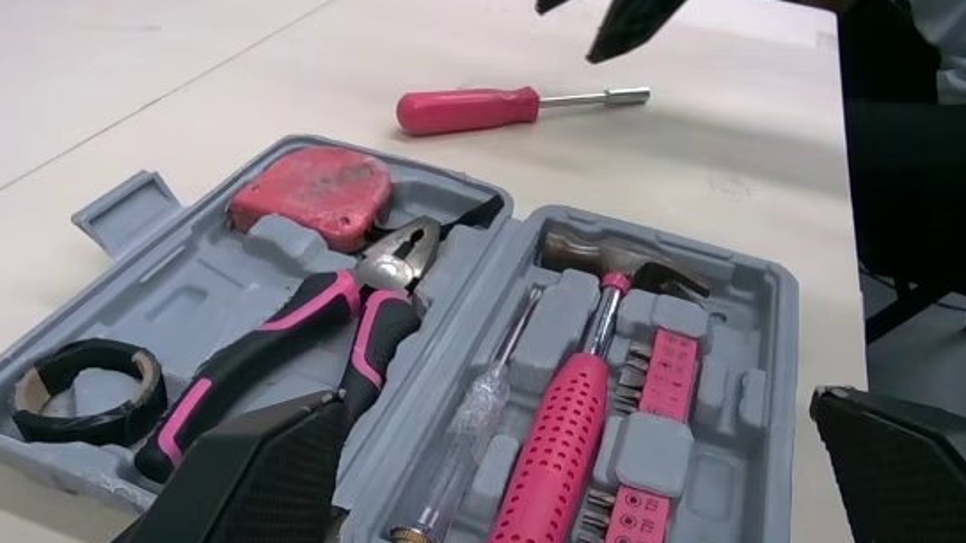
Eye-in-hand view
how wide the black tape roll is? Round it. Spell it out.
Four centimetres.
Given the pink tape measure and the black tape roll, return the one closer to the camera.
The black tape roll.
Tell me the distance between the pink tape measure and the black tape roll. Round it. Spell it out.
Fourteen centimetres.
